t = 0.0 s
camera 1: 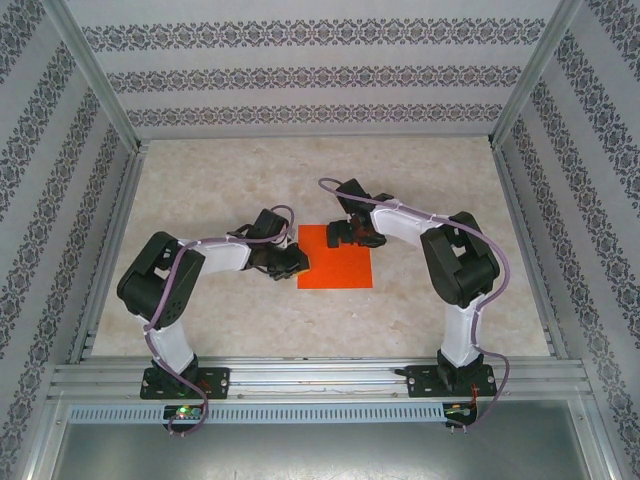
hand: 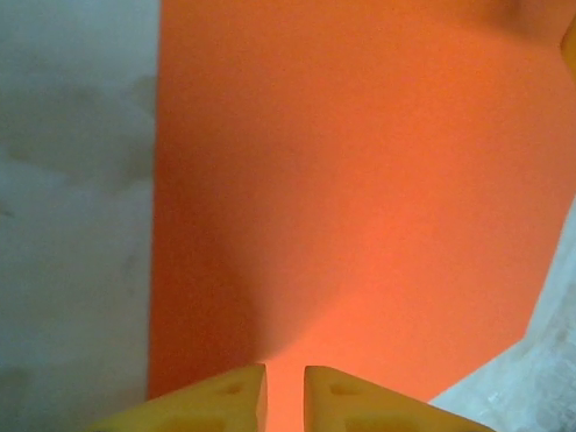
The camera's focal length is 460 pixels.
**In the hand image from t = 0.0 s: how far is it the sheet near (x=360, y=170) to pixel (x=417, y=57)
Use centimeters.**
approx. 2.7 cm

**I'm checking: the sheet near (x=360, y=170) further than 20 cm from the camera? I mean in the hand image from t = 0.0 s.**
nope

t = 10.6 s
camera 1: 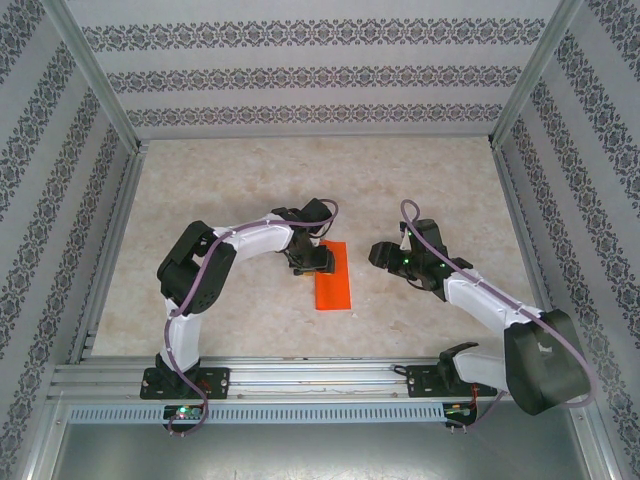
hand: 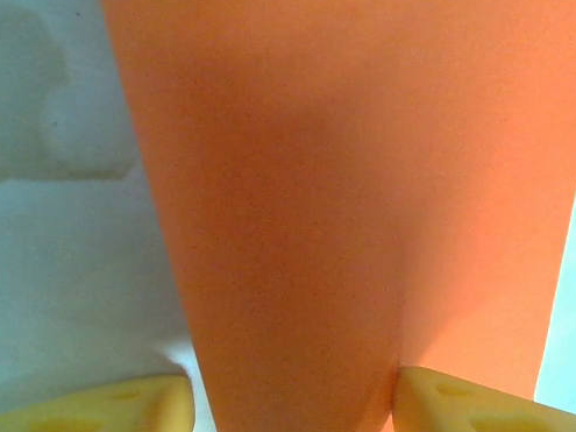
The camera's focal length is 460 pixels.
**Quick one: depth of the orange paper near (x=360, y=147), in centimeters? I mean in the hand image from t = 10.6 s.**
approx. 7.5 cm

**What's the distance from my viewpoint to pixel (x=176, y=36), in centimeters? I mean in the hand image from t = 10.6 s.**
approx. 6.0 cm

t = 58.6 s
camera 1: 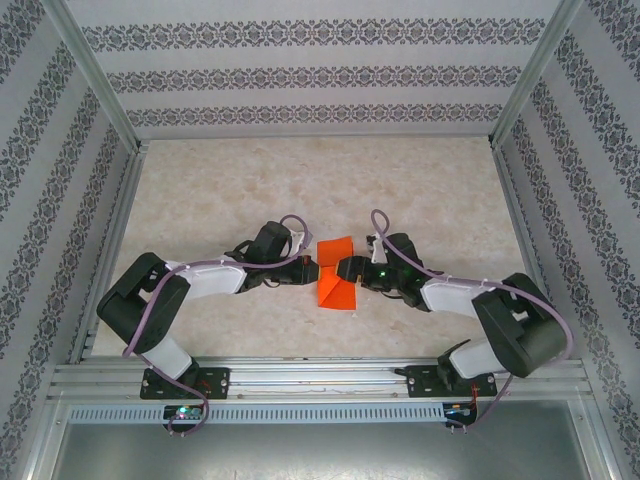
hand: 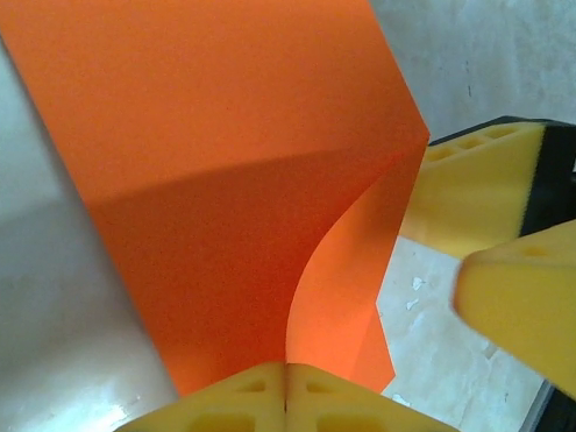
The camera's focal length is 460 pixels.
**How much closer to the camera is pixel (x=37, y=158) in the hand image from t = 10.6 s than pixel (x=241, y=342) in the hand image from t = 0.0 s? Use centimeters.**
3.0 cm

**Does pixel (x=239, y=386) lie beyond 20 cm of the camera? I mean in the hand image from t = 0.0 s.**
nope

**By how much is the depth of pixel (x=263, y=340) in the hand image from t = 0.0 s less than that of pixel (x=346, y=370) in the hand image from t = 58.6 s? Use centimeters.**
3.9 cm

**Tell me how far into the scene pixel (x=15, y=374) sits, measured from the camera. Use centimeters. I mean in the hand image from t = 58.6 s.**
approx. 10.3 cm

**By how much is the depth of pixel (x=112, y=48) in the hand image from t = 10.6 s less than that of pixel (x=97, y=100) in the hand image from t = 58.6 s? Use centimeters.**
5.4 cm

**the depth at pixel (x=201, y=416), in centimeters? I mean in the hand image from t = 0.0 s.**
approx. 7.1 cm

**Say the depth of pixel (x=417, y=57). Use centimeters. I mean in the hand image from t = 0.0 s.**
approx. 9.8 cm

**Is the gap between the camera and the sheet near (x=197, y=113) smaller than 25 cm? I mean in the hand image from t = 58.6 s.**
yep

